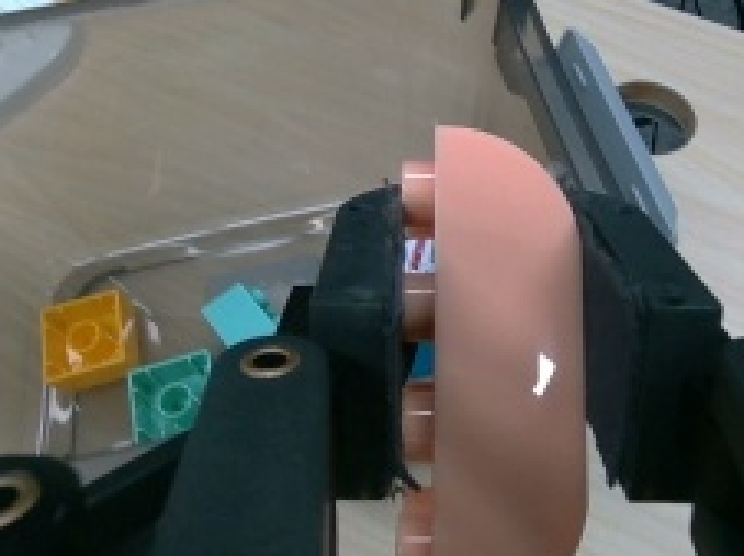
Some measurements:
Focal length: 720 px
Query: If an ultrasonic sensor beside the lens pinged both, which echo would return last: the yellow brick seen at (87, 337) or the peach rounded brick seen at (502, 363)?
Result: the yellow brick
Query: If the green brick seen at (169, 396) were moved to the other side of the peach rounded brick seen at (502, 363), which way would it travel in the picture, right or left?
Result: right
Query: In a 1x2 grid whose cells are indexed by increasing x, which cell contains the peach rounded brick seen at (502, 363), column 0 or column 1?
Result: column 1
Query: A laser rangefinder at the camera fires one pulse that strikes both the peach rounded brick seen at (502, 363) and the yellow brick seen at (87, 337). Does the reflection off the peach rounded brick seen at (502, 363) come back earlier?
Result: yes
